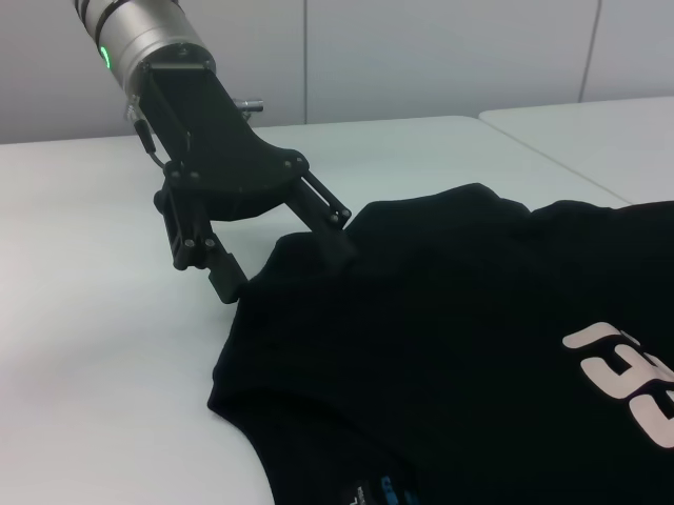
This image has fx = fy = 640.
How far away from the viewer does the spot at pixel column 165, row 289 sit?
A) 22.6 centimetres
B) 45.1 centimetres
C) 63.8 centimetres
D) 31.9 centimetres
B) 45.1 centimetres
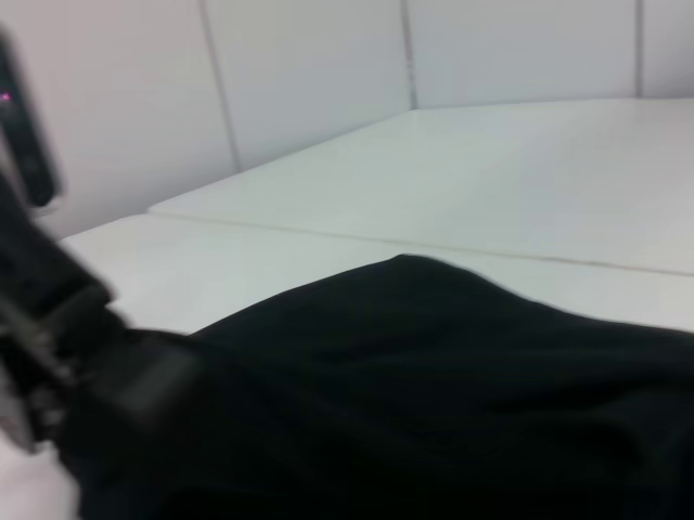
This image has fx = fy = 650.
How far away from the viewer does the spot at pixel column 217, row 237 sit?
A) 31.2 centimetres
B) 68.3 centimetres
B) 68.3 centimetres
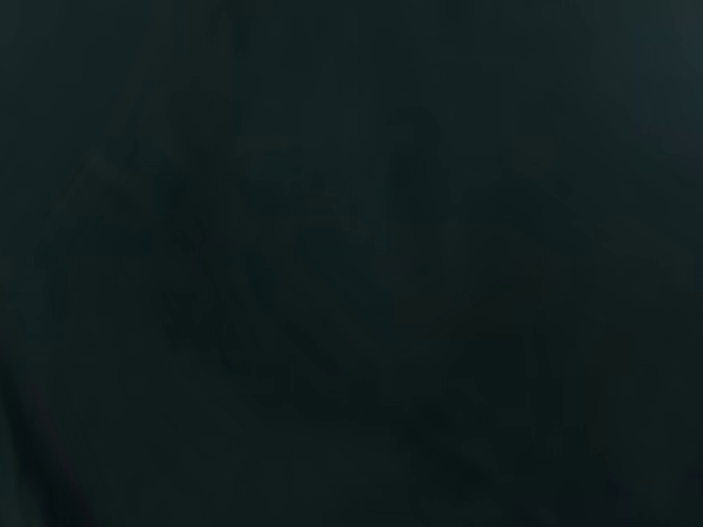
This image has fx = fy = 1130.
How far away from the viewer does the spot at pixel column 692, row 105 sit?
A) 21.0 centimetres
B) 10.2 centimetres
A) 21.0 centimetres
